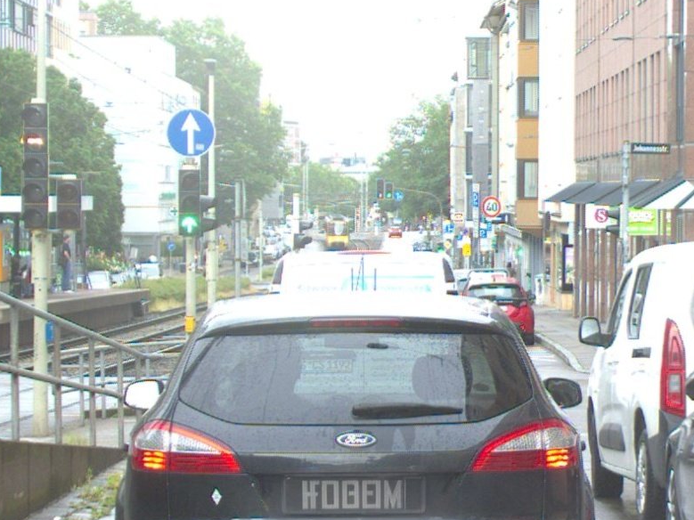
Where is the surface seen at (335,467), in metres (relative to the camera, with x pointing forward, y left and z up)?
(10.52, 0.04, -0.71)

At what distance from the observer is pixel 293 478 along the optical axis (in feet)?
34.6

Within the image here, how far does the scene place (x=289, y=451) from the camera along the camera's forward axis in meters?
10.6

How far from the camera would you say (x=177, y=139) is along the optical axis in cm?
3754

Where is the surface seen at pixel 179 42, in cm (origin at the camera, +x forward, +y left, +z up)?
(3731, 203, 263)

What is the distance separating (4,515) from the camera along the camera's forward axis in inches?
654

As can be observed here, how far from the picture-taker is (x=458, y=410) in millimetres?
10588

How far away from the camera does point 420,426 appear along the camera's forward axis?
1060cm

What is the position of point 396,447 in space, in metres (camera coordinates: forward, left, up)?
(10.57, -0.17, -0.64)

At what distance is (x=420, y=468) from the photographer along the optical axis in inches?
416

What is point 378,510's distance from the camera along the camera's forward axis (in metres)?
10.6

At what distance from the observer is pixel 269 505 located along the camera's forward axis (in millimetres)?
10504
